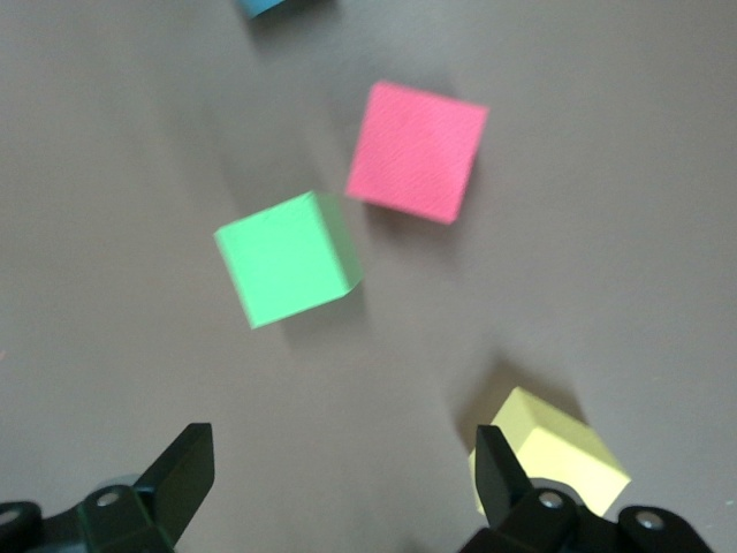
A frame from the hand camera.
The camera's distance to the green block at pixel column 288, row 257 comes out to 0.249 m.
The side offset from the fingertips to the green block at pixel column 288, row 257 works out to 0.037 m left.
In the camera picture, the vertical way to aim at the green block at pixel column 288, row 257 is up.
